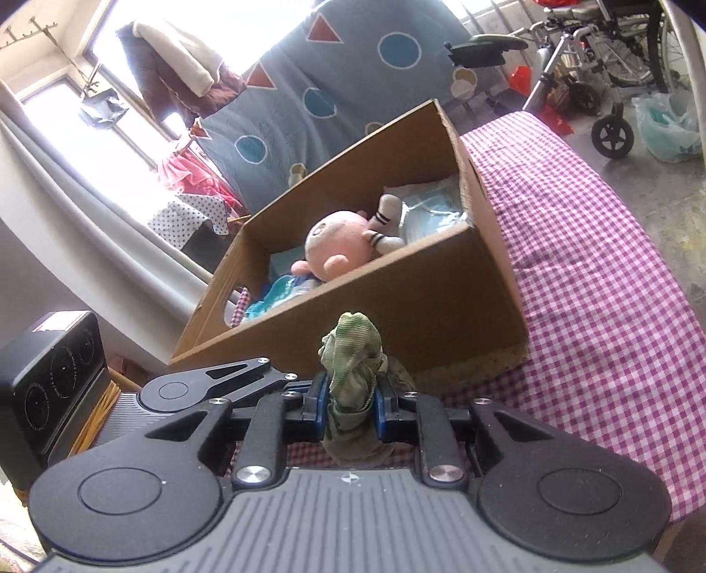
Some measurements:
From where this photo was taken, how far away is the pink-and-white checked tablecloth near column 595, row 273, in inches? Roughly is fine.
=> 8 inches
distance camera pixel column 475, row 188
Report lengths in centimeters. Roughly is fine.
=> 22 centimeters
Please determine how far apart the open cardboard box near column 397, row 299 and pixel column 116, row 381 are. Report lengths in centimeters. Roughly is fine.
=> 89 centimeters
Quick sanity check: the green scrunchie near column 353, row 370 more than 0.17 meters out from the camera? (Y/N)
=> N
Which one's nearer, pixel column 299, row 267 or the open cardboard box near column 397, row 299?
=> the open cardboard box near column 397, row 299
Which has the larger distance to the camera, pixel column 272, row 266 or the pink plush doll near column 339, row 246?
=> pixel column 272, row 266
